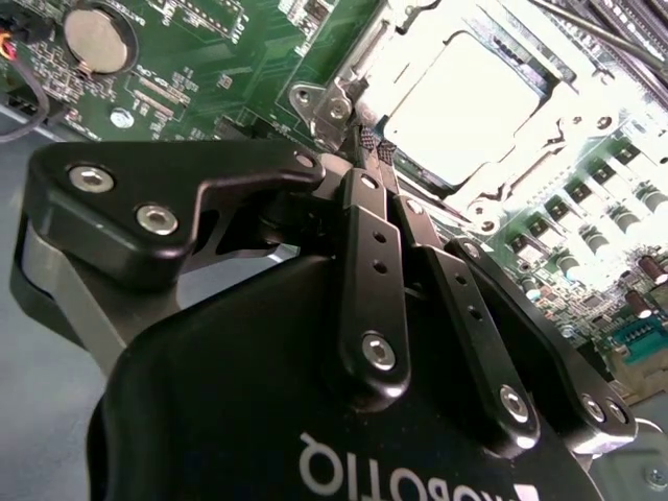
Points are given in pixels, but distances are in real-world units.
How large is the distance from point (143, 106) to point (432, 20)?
0.106m

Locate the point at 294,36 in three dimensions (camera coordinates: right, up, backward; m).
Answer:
(-0.012, 0.071, -0.136)

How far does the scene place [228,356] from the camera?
0.065 meters

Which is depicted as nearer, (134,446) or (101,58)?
(134,446)

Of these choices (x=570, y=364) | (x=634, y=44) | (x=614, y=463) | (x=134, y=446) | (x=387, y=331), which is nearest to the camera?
(x=134, y=446)

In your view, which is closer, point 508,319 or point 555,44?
point 508,319

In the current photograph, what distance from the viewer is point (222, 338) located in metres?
0.067

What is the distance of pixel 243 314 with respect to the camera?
0.239ft

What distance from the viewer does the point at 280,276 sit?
0.086 metres

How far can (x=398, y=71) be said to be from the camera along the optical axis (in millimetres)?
135

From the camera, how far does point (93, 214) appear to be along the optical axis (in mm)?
69

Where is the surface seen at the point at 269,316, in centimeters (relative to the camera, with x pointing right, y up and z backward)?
(-1.1, -1.2, -7.6)

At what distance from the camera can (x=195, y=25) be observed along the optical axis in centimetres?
13.6

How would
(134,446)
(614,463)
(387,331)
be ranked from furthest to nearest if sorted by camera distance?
(614,463) > (387,331) > (134,446)

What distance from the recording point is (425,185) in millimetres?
167

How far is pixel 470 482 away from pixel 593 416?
4.0 centimetres

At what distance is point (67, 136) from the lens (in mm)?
158

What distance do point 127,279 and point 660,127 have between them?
18.0cm

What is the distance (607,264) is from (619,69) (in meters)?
0.090

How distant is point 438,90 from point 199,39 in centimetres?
8.2

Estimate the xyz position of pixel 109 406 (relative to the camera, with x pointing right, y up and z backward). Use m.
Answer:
(-0.031, -0.022, -0.057)

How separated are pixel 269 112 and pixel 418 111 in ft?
0.176

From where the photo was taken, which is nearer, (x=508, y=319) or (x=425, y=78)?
(x=508, y=319)
